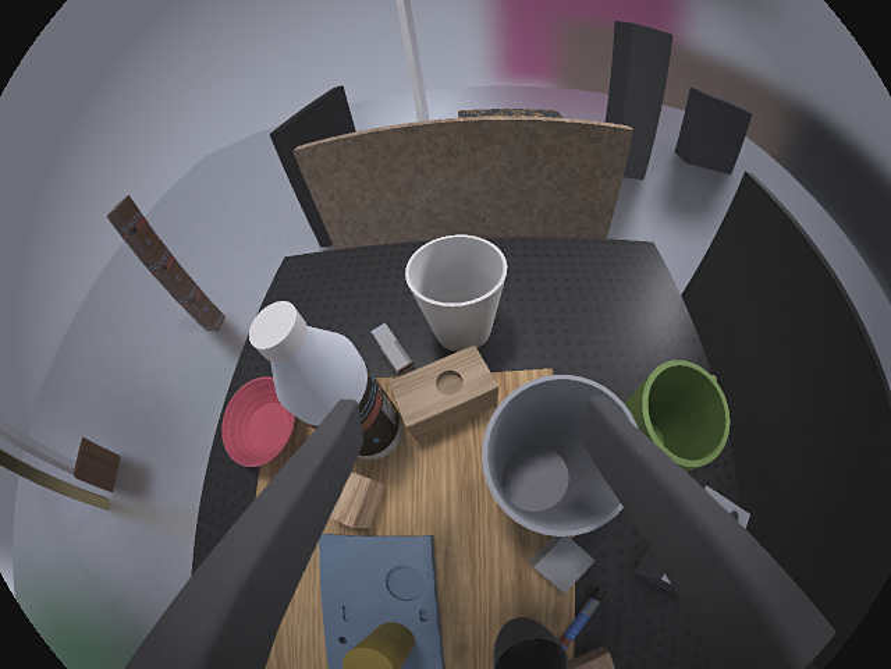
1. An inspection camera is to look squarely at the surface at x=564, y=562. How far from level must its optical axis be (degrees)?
90°
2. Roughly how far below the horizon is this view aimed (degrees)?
56°
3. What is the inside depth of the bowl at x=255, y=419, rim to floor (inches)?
1 inch
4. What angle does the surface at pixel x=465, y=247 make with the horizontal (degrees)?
81°
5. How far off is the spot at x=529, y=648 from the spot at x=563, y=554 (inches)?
4 inches
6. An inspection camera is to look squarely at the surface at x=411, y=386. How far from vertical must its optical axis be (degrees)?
0°
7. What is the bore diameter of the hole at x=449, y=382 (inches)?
1 inch
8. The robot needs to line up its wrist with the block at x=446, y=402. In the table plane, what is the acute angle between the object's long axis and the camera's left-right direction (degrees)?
23°
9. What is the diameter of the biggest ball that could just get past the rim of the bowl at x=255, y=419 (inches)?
4 inches
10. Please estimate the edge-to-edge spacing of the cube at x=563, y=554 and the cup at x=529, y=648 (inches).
1 inch
